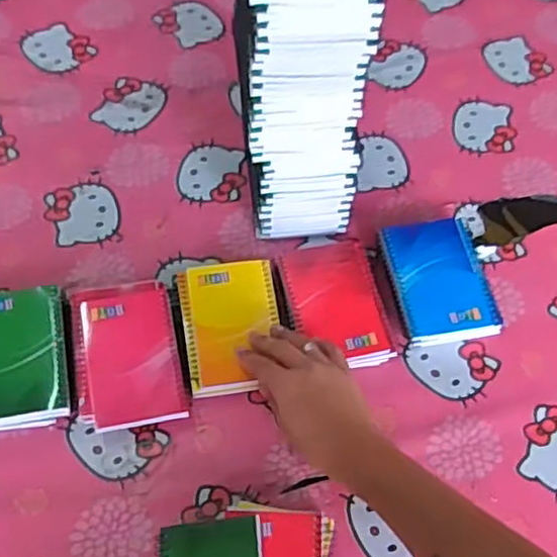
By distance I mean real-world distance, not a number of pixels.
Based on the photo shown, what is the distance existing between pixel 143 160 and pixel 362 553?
19.31 inches

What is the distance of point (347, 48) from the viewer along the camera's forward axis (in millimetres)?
532

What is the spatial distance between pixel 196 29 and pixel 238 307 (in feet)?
1.392

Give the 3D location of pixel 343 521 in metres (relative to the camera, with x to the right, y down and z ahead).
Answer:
(0.056, 0.210, 0.555)

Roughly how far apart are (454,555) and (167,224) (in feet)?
1.515

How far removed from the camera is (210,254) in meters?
0.721

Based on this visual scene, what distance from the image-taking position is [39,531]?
1.818 ft

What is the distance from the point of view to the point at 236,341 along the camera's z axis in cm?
63.6

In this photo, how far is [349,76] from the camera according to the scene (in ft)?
1.819

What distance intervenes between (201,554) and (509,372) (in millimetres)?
337

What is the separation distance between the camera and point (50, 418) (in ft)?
2.009

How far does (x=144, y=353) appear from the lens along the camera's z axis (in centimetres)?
63.2

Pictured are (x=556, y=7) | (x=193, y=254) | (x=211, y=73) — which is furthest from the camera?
(x=556, y=7)

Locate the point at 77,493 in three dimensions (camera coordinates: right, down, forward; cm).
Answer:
(-17.4, 18.8, 57.2)

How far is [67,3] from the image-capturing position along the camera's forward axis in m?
0.948

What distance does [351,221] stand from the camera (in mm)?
724

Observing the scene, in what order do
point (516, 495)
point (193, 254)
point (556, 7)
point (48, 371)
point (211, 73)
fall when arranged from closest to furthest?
point (516, 495), point (48, 371), point (193, 254), point (211, 73), point (556, 7)

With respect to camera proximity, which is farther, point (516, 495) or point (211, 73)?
point (211, 73)

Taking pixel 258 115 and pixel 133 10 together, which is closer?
pixel 258 115

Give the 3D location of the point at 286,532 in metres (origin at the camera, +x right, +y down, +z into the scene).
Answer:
(0.006, 0.204, 0.517)

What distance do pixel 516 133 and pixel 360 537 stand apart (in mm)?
514

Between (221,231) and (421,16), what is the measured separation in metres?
0.433
